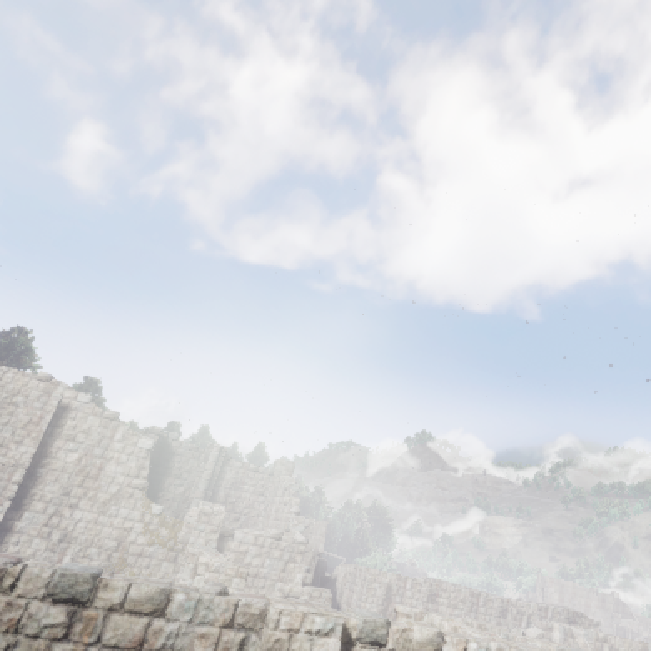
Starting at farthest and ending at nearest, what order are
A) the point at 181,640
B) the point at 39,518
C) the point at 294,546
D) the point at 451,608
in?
the point at 451,608, the point at 294,546, the point at 39,518, the point at 181,640

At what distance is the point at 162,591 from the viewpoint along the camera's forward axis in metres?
9.47

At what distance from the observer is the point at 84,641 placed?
902cm

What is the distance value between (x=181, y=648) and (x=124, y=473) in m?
20.5

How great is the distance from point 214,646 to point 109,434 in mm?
21065

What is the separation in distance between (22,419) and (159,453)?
38.4 ft

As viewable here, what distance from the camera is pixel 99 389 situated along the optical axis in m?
83.6

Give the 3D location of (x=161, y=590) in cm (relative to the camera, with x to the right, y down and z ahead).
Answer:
(-263, 438, 947)

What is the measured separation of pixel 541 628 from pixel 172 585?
92.4ft

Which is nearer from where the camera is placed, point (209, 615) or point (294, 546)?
point (209, 615)

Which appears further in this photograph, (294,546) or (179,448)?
(179,448)

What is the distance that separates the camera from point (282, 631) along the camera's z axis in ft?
31.0

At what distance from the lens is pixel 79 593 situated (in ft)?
30.1

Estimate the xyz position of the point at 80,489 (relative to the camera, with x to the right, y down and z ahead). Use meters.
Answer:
(-11.41, 7.84, 27.57)

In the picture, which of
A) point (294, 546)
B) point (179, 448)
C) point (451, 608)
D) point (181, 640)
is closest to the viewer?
point (181, 640)

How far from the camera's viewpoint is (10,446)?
26950 mm

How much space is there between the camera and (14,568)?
9.06 m

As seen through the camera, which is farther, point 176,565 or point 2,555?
point 176,565

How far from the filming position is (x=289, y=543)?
2934 centimetres

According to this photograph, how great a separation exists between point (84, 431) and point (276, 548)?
11.4 meters

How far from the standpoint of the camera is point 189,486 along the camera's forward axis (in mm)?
37733

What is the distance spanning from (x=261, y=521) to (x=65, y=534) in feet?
45.8

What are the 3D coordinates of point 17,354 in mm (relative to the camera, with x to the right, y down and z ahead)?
(-35732, 3375, 68276)
